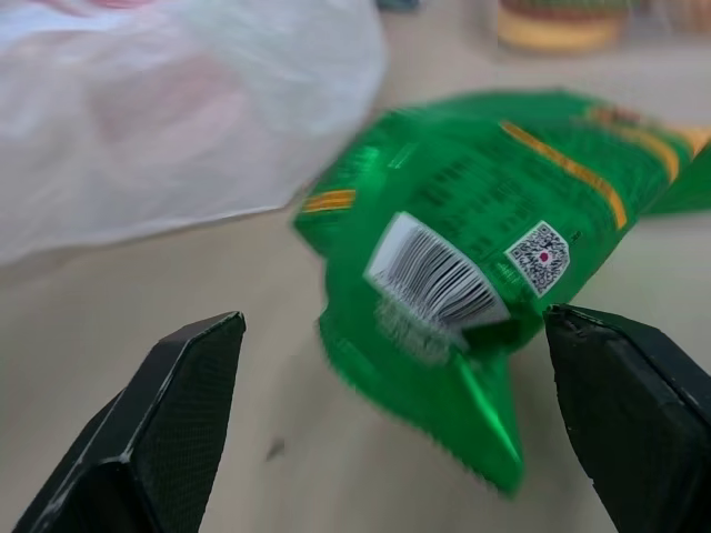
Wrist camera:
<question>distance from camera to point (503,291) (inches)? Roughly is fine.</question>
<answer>4 inches</answer>
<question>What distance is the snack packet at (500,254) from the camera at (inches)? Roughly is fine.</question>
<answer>4 inches</answer>
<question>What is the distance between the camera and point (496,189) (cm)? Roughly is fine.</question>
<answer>12 centimetres</answer>
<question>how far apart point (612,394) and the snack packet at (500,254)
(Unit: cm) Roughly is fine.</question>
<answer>4 centimetres</answer>
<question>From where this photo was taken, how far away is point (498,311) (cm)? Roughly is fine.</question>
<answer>11 centimetres</answer>
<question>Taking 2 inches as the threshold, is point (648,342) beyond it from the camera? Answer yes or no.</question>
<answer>yes</answer>
